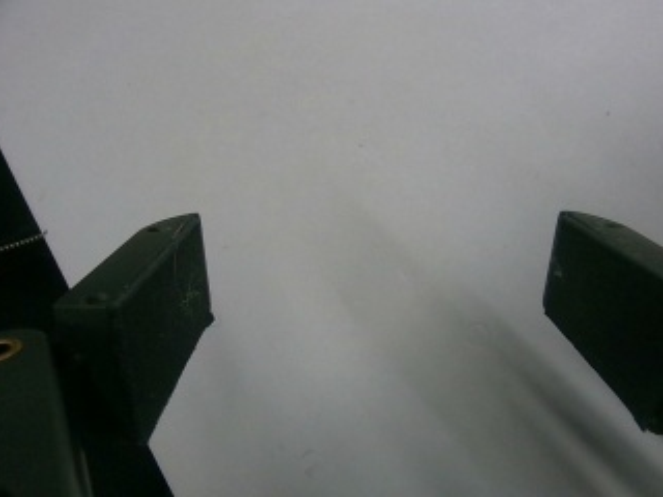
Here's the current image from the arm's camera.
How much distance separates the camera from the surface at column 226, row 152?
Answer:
Approx. 18.8 cm.
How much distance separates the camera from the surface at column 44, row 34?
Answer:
Approx. 26.2 cm.
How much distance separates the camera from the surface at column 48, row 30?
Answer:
Approx. 26.3 cm.
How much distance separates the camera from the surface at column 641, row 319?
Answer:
Approx. 7.4 cm.
